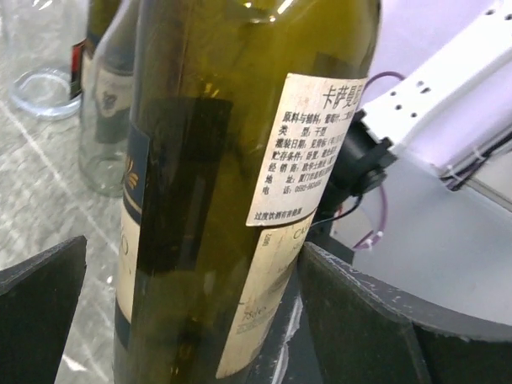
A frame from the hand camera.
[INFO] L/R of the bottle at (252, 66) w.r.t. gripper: right
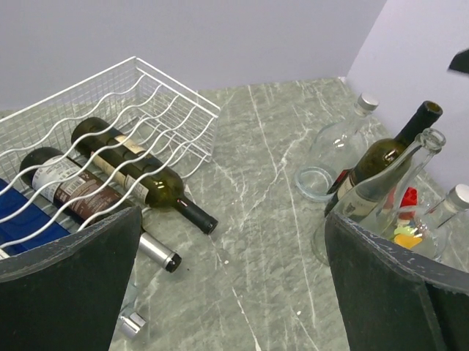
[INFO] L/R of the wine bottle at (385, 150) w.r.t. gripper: right
